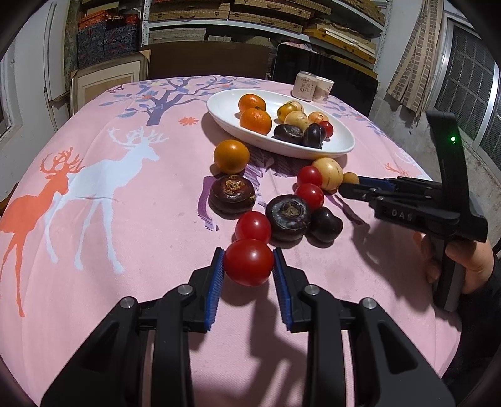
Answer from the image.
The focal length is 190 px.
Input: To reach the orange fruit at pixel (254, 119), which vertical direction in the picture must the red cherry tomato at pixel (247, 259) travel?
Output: up
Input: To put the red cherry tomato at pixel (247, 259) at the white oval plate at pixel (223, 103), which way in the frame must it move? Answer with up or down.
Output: up
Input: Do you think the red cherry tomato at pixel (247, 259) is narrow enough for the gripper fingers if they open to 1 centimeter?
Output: no
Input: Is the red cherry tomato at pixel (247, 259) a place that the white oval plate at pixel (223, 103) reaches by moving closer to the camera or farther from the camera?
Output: closer
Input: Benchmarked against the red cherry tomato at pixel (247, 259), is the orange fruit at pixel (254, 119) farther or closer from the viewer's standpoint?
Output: farther
